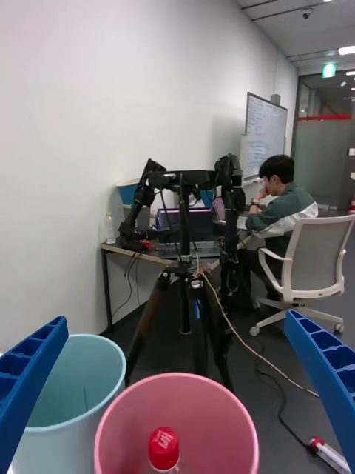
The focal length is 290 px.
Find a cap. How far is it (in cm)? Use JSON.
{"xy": [163, 448], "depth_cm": 29.3}
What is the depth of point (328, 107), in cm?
586.9
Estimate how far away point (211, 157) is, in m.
3.117
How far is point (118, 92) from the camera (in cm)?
187.7
